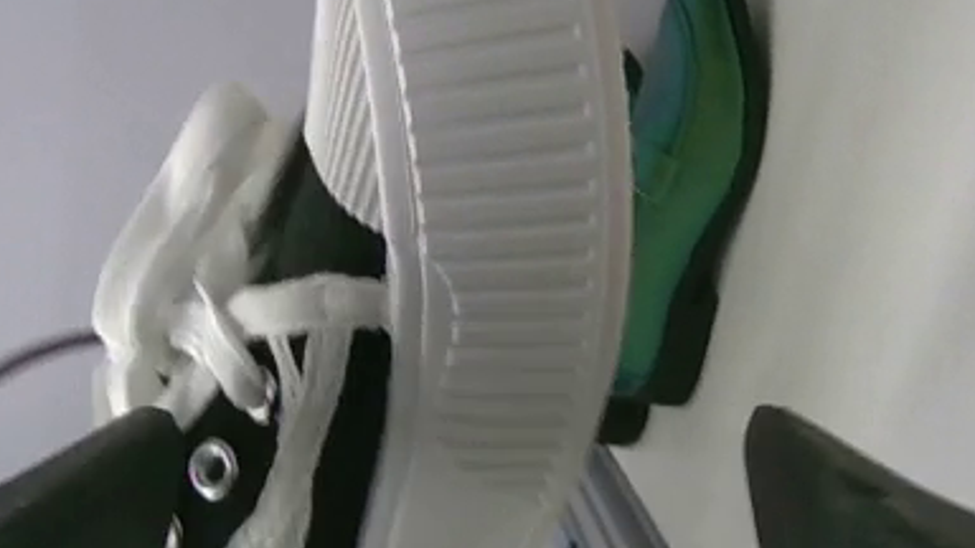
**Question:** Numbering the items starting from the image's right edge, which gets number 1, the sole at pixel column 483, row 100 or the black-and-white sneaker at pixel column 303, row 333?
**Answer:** the sole

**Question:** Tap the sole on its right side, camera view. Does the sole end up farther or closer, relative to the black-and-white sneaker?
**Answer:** closer

